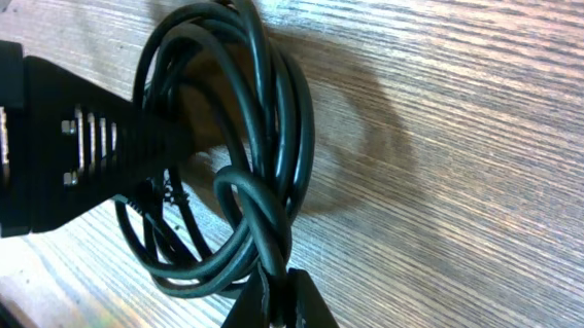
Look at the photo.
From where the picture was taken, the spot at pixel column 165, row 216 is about twenty centimetres away.
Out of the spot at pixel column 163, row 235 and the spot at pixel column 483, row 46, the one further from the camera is the spot at pixel column 163, row 235.
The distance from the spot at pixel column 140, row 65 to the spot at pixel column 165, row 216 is nine centimetres.
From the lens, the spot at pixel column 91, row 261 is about twenty-five centimetres away.
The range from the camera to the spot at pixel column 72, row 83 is thirteen centimetres.
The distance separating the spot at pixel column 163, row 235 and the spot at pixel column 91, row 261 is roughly twelve centimetres.
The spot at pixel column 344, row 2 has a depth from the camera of thirteen centimetres.
